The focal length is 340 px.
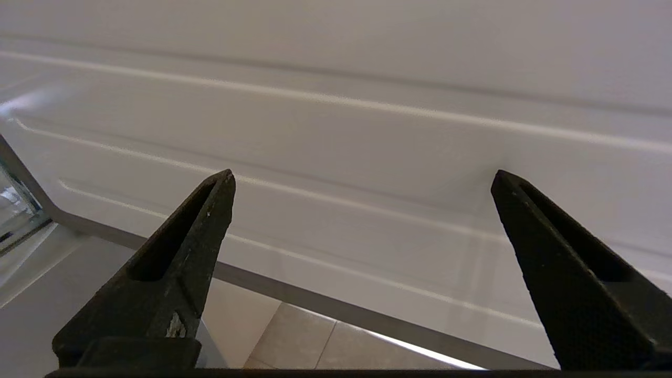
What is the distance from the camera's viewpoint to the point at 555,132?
115mm

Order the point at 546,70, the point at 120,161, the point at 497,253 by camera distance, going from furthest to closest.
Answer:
the point at 120,161 > the point at 497,253 > the point at 546,70

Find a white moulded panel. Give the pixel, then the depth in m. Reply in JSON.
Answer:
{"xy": [336, 121], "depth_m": 0.142}

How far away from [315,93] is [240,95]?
0.037 metres

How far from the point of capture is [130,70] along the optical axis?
16.7 centimetres

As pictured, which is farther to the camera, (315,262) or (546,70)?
(315,262)

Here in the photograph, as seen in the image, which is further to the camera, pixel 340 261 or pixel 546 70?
pixel 340 261

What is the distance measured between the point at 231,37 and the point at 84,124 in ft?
0.449

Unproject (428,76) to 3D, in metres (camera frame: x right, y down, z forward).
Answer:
(0.032, -0.039, 0.118)

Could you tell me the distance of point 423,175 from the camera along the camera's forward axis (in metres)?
0.140

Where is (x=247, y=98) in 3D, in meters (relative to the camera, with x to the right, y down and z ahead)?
(-0.040, -0.040, 0.151)

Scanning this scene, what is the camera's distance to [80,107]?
200 millimetres

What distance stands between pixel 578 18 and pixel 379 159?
80 millimetres

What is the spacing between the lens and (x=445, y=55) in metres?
0.112

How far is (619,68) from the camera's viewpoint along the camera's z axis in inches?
4.02

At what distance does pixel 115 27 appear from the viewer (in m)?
0.156

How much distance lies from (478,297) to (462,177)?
0.082 m

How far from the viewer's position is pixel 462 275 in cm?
17.3
